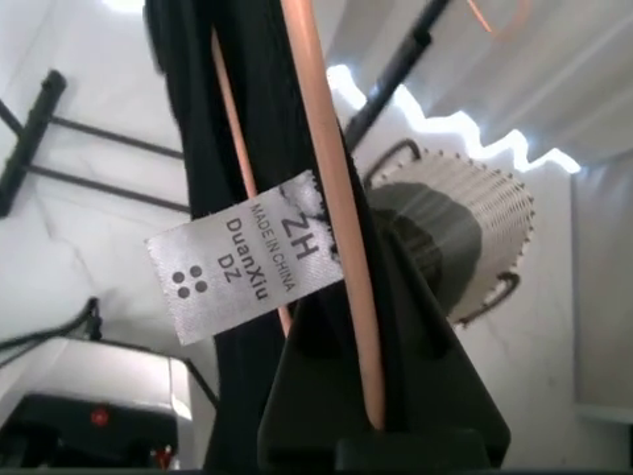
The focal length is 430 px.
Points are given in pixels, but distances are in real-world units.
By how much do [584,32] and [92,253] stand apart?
1.317 meters

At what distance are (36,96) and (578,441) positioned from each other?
1834 millimetres

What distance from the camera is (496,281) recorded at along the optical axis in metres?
0.782

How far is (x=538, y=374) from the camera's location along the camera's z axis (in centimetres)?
128.9

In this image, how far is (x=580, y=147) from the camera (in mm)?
1396

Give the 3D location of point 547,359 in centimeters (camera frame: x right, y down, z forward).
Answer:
(72.0, 38.0, 130.6)

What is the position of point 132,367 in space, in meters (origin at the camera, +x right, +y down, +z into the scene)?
(-0.343, 0.242, 0.788)

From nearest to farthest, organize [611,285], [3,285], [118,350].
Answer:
[118,350] < [3,285] < [611,285]

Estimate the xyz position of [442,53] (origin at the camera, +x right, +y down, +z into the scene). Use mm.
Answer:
(351, -514, 1180)

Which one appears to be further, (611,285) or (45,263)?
(611,285)

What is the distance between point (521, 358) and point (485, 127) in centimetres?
74.6

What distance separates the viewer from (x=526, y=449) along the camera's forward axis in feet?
4.035

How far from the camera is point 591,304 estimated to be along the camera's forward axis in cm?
133.0

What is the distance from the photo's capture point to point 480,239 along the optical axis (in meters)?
0.982

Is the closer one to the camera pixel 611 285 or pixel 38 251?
pixel 38 251

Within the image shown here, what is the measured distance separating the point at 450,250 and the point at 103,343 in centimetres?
81.2

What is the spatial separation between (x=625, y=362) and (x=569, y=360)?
0.163 metres

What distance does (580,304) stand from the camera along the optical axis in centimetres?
136.1

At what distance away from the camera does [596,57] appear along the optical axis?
1.065 metres

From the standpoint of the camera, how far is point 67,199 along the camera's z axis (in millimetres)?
1062

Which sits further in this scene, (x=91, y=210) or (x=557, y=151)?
(x=557, y=151)

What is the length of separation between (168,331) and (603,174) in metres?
1.447

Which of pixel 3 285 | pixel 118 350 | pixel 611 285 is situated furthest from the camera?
pixel 611 285
